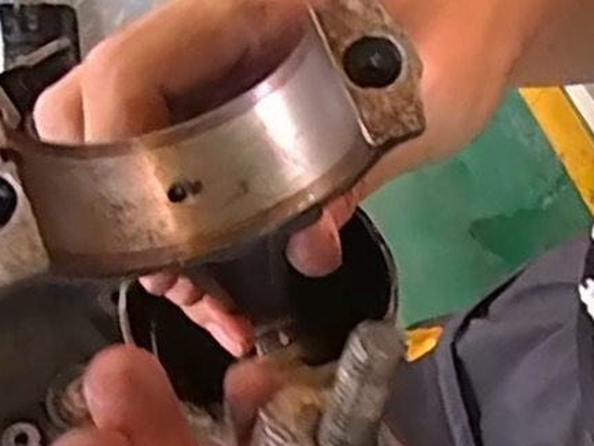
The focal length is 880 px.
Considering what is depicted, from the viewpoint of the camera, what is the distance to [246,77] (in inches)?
7.73

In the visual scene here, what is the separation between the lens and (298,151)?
0.159 metres

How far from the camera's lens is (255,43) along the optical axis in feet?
0.634

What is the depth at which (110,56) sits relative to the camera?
0.182 meters

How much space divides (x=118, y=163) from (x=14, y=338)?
0.467 meters

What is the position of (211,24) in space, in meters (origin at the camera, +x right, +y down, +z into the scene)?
(-0.018, -0.042, 0.190)

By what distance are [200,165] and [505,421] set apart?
350mm

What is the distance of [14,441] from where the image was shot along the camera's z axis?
1.875 feet

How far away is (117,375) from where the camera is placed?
138mm

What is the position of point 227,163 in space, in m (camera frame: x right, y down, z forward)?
(-0.013, -0.011, 0.165)

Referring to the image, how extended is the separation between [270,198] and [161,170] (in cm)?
2.1

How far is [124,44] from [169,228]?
45 mm

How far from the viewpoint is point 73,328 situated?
0.606m

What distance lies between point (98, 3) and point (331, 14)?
3.002ft

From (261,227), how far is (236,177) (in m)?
0.010

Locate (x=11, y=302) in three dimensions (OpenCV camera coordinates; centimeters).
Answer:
(-18.7, 5.3, 59.9)

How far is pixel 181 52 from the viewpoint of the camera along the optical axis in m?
0.186

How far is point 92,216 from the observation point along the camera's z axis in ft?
0.506
